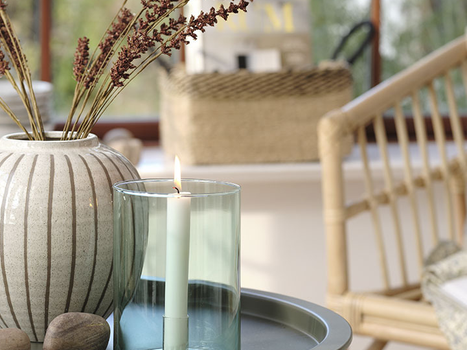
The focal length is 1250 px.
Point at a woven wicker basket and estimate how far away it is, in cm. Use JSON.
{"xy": [248, 114], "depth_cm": 231.3}
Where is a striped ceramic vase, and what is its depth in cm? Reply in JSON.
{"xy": [37, 229], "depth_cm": 121.0}
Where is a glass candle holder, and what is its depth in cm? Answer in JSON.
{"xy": [177, 276], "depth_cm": 114.7}
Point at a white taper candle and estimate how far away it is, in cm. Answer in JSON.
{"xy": [176, 273], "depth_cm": 114.6}
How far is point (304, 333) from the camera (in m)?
1.30
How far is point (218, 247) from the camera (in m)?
1.17
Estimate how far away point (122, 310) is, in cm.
118.1
